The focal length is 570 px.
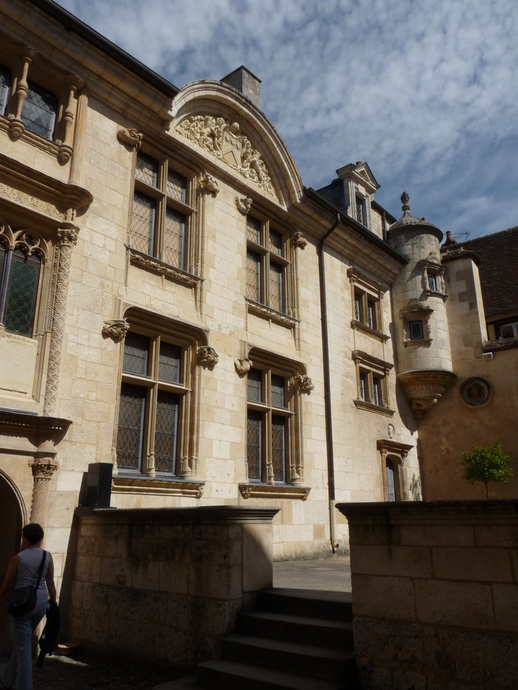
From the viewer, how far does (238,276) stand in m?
12.2

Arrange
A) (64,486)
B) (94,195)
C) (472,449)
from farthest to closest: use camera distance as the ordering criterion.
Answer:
(472,449) → (94,195) → (64,486)

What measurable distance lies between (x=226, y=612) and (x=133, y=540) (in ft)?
5.66

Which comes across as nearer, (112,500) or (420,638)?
(420,638)

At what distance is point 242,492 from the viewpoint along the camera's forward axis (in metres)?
10.8

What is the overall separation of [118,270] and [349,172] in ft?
36.5

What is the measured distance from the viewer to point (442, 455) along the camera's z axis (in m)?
17.0

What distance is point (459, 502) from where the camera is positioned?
4.64 m

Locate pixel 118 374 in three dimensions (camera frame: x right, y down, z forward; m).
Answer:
(-2.27, 0.48, 9.25)

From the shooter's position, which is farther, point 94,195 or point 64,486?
point 94,195

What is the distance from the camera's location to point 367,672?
476 cm

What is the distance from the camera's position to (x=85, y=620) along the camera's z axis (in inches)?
286

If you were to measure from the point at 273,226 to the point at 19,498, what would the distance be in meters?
8.93

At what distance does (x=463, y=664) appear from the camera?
14.3 feet

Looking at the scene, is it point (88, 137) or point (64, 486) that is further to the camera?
point (88, 137)

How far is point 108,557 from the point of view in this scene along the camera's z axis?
23.8 ft

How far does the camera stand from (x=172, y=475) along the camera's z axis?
10039mm

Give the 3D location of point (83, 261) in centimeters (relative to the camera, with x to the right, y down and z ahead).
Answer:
(-280, -134, 916)

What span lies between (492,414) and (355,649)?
13.0 m

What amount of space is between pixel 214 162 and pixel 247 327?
3.64 metres

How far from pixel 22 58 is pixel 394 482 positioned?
43.5 ft

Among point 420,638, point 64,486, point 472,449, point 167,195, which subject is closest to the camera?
point 420,638

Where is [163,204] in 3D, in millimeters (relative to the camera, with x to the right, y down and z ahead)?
(-1853, -2731, 11141)
